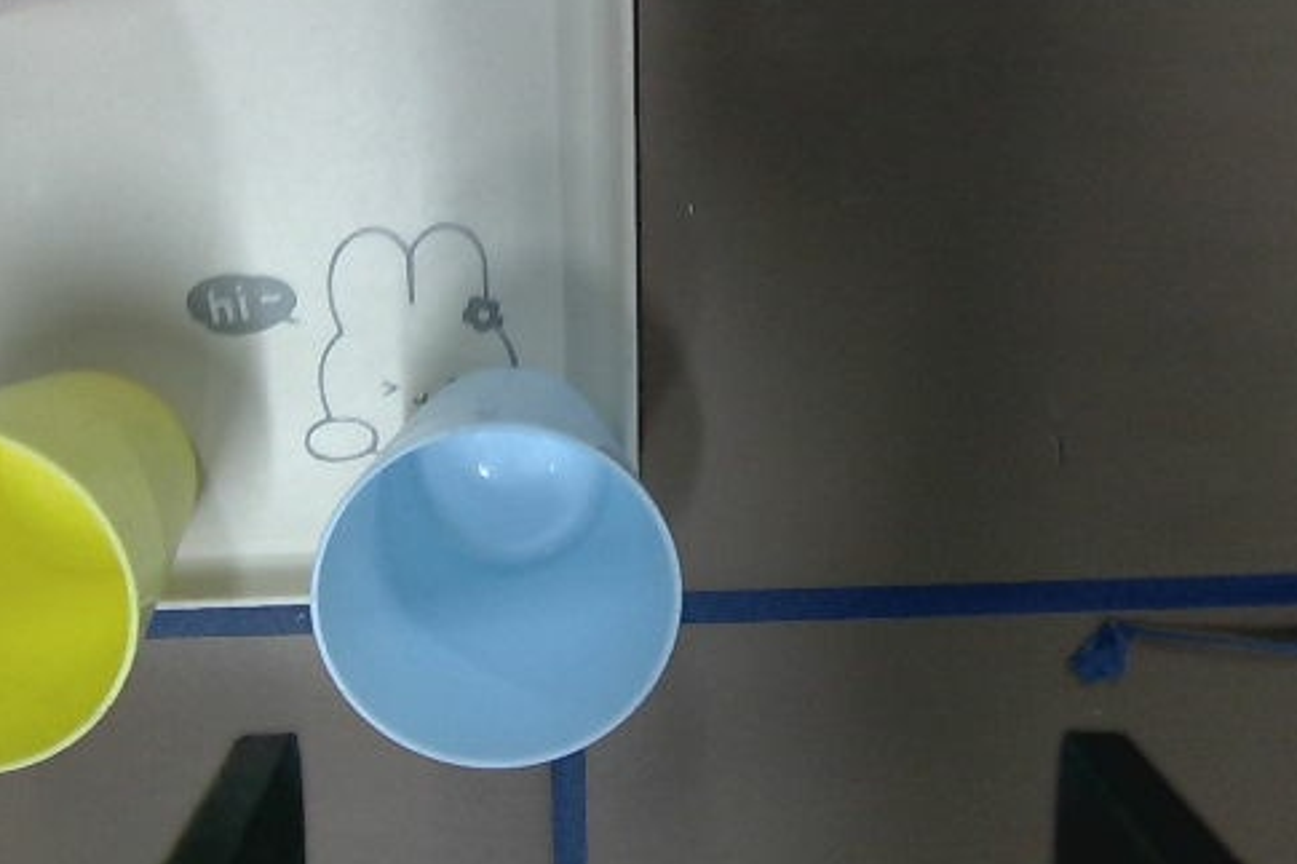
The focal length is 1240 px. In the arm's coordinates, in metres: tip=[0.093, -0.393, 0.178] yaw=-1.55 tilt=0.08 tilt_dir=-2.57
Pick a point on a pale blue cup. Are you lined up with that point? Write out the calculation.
Pale blue cup: pixel (496, 563)
Where the gripper would land: (634, 488)
Gap right in the picture ≈ -0.035 m
Gap up in the picture ≈ -0.043 m
Picture right, in the arm's axes = (cos(yaw), sin(yaw)) = (cos(-1.55), sin(-1.55)) = (0.021, -1.000)
Picture up, in the arm's axes = (-sin(yaw), cos(yaw)) = (1.000, 0.021)
Move = gap right * picture right + gap up * picture up = -0.035 * (0.021, -1.000) + (-0.043) * (1.000, 0.021) = (-0.044, 0.034) m
Goal = tip + move = (0.093, -0.393) + (-0.044, 0.034) = (0.049, -0.359) m
Distance to move = sqrt((-0.044)^2 + 0.034^2) = 0.056 m
Lined up (within 0.02 m)? 0.056 >= 0.02, so no
